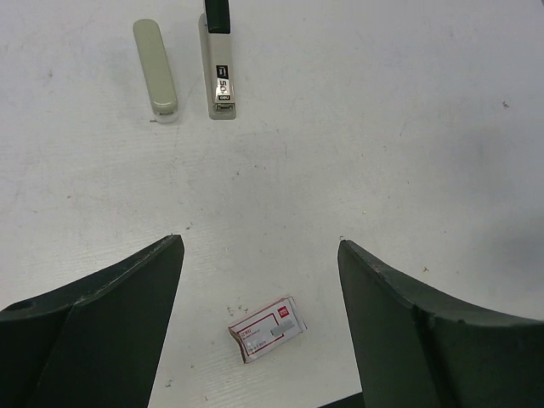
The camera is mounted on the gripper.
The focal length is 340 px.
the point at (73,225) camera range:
34 cm.
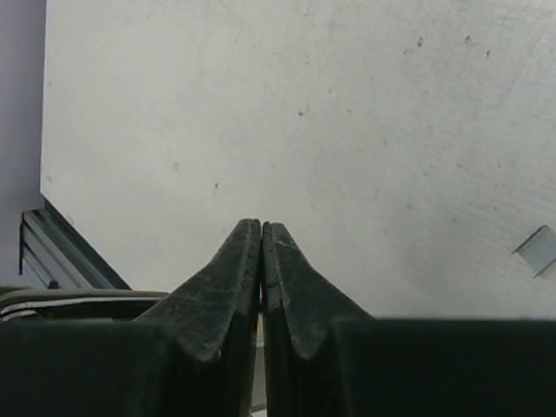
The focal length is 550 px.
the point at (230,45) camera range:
35 cm.
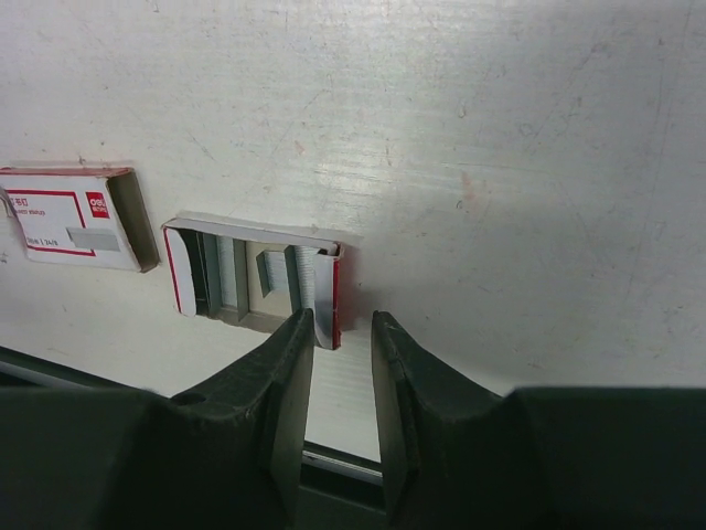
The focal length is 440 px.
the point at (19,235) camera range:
19 cm.
